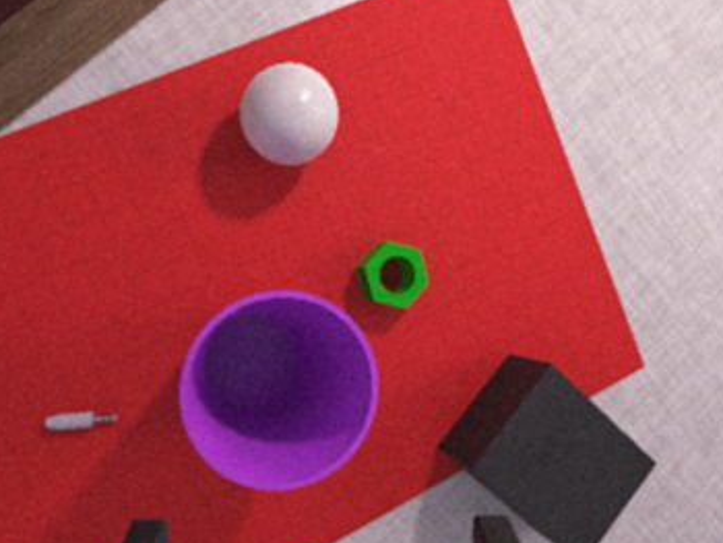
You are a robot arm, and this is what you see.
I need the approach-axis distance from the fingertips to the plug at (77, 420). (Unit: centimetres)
20.4

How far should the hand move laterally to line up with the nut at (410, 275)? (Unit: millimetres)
right 60

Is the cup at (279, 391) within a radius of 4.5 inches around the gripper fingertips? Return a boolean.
false

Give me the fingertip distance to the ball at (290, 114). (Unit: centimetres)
24.7

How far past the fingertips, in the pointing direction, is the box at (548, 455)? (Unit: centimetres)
21.8

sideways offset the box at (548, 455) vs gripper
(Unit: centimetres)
right 14.3

